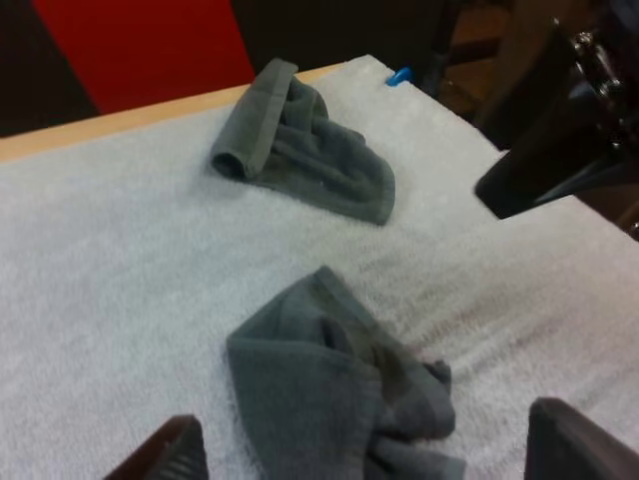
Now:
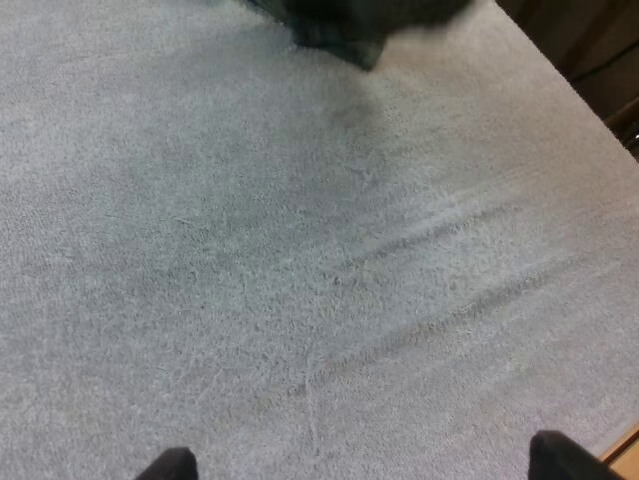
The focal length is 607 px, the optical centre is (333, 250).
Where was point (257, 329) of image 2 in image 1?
out of view
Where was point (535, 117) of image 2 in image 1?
[549, 237]
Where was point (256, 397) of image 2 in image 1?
out of view
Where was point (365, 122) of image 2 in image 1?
[387, 275]
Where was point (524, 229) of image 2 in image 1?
[563, 349]
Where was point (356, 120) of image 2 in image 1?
[378, 275]
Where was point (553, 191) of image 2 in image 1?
[584, 305]
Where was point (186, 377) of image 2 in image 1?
out of view
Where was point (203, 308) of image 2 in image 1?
out of view
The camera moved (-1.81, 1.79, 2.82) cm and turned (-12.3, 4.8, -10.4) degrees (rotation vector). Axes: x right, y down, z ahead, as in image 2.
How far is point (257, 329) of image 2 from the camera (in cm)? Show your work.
Match in image 1: out of view, so can't triangulate
Depth by eye ~ 38.1 cm
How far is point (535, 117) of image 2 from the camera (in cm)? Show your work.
Match in image 1: (549, 237)
Lens distortion: small
Without the rotation = (549, 237) rotated by (12.3, -4.8, 10.4) degrees = (508, 142)
Parallax in x = 508 - 535 = -27 px
Pixels from centre = 508 - 333 = 175 px
Depth = (focal length * move right - pixels from centre * move ahead) / parallax = (607 * (-1.81) - 175 * 2.82) / (-27) = (-1098.67 - 493.5) / (-27) = -1592.17 / (-27) = 59.0 cm
